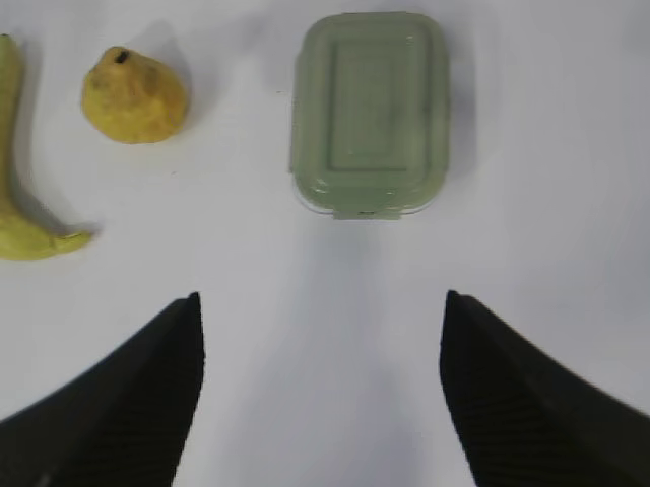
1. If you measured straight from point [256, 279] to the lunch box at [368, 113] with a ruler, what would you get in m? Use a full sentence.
The segment joining point [256, 279] and the lunch box at [368, 113] has a length of 0.149 m.
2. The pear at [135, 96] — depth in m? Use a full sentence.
The range from the camera to the pear at [135, 96] is 0.345 m.
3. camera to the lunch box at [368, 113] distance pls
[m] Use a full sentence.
The scene depth at the lunch box at [368, 113] is 0.335 m.
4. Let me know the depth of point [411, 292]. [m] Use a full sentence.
Along the camera's viewing axis, point [411, 292] is 0.368 m out.
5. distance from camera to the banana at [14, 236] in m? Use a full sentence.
From where the picture was taken, the banana at [14, 236] is about 0.363 m away.
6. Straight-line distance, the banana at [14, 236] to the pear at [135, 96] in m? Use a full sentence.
The pear at [135, 96] lies at a distance from the banana at [14, 236] of about 0.136 m.
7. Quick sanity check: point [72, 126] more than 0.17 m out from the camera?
Yes.
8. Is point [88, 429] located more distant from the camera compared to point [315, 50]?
No.
